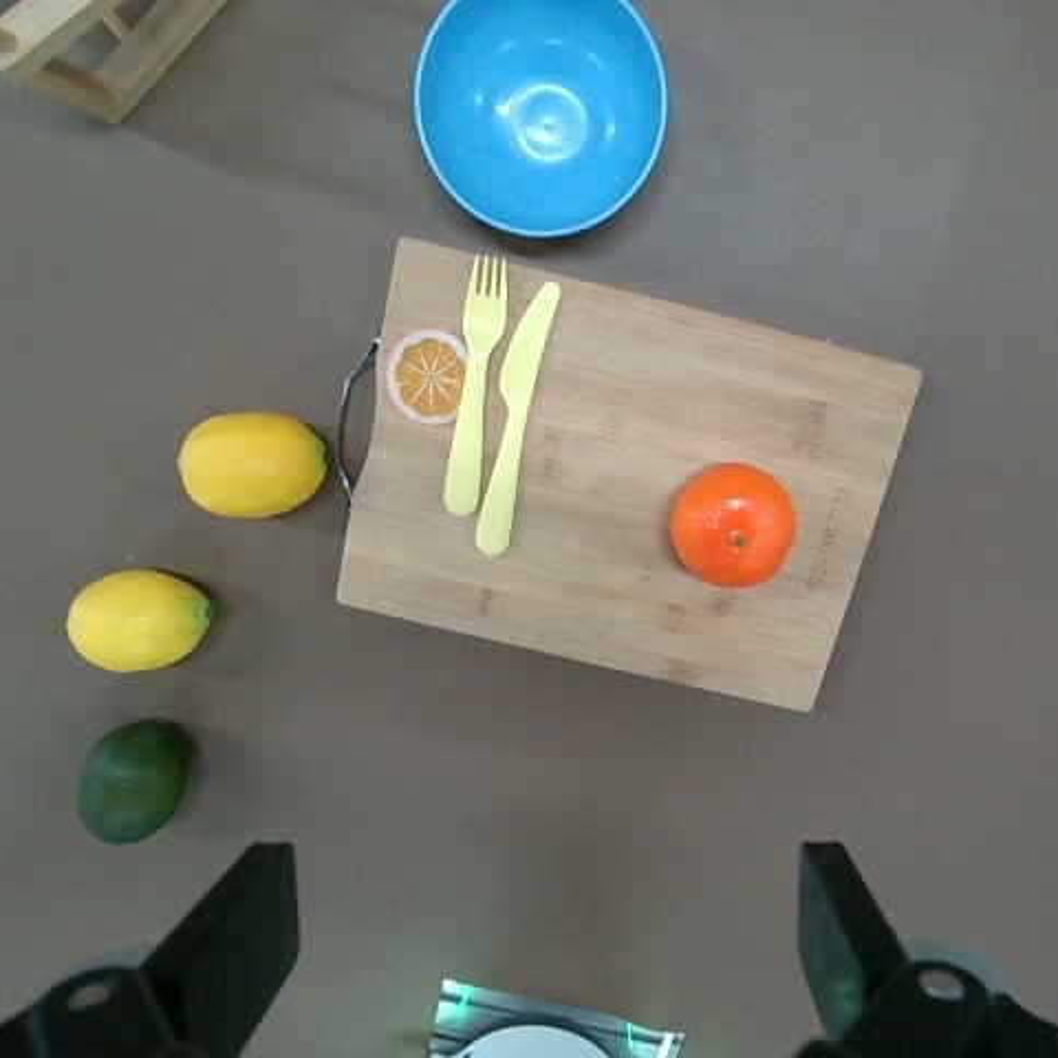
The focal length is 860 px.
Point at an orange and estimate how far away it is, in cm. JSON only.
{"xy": [730, 525], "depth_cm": 49.3}
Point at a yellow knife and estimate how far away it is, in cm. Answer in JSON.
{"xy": [516, 419], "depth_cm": 53.2}
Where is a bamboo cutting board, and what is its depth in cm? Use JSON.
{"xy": [620, 474], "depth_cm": 54.4}
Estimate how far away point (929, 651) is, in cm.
58.4
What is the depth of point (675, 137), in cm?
50.5
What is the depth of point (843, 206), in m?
0.513
